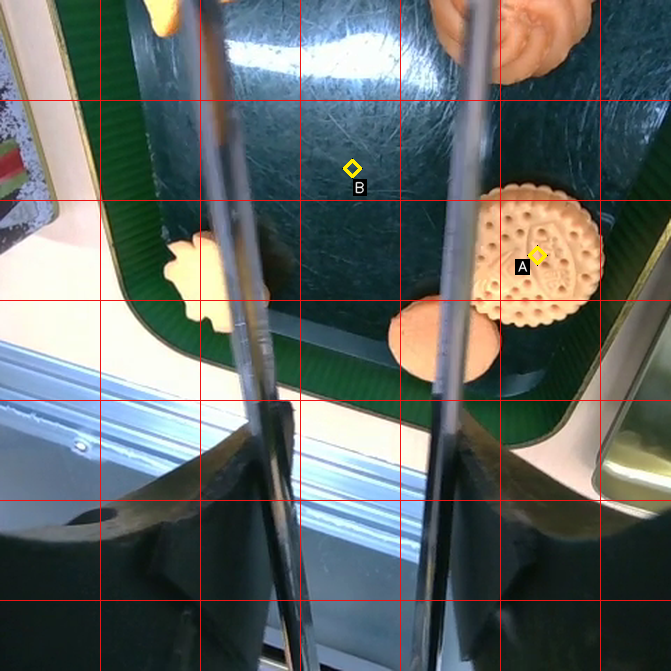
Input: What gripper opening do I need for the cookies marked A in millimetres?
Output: 39
